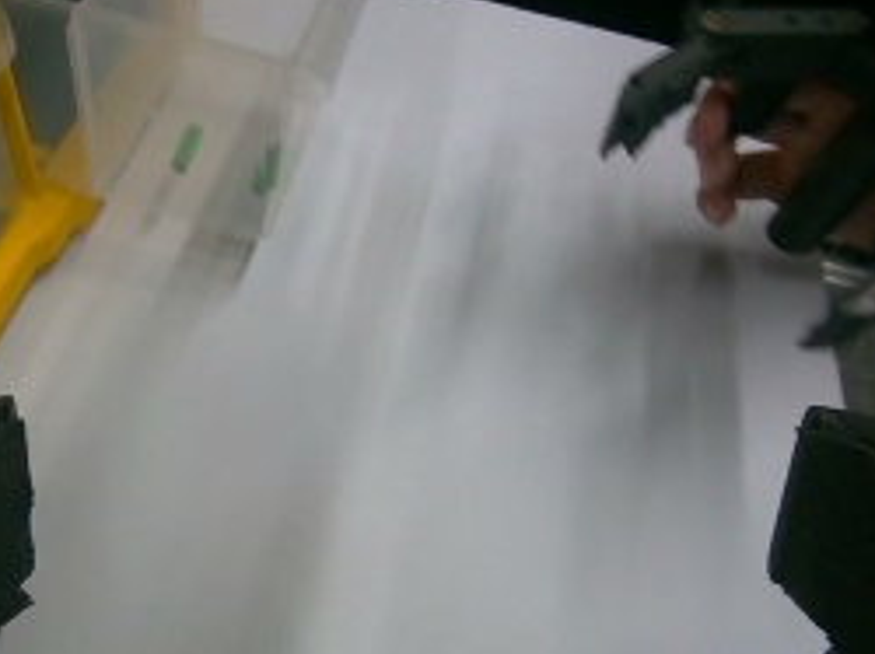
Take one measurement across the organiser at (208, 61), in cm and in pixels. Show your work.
Real span ≈ 7.9 cm
Edge pixels: (82, 110), (316, 110)
Apparent span = 316 - 82 = 234 px
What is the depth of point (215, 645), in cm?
23.3
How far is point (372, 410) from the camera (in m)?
0.285
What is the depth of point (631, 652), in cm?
24.8
